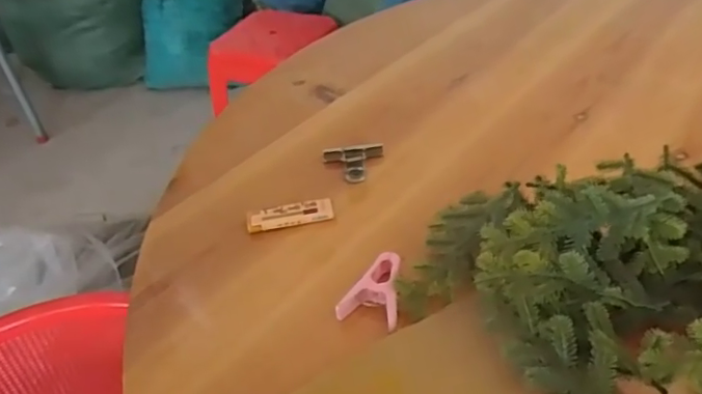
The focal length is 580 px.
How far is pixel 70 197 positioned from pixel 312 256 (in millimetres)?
1797

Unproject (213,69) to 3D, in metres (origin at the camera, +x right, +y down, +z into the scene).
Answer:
(-0.391, -0.362, 1.646)

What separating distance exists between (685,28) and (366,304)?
0.615 meters

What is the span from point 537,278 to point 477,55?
0.428 meters

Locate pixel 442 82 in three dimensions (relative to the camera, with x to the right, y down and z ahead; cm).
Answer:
(11.1, -13.9, 70.1)

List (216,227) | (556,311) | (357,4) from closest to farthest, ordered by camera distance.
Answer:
1. (556,311)
2. (216,227)
3. (357,4)

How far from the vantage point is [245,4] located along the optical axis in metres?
2.390

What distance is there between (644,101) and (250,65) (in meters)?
1.156

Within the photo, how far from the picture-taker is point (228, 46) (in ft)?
5.339

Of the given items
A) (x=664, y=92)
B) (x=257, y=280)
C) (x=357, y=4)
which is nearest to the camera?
(x=257, y=280)

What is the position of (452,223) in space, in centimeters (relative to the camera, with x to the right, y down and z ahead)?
(7.9, 2.1, 45.0)

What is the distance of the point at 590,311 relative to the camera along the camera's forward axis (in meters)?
0.364

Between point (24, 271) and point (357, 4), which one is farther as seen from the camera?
point (357, 4)

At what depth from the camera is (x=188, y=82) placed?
2.428 m

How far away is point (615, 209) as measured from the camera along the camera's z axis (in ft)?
1.343

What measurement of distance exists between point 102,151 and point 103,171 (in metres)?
0.121

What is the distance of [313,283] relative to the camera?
1.589 feet

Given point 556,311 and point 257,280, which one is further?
point 257,280

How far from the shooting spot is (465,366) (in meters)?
0.394

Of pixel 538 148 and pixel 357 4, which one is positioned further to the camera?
pixel 357 4

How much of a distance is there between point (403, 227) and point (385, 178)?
0.073m

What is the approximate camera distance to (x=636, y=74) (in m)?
0.685

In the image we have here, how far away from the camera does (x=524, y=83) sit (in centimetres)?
68.4
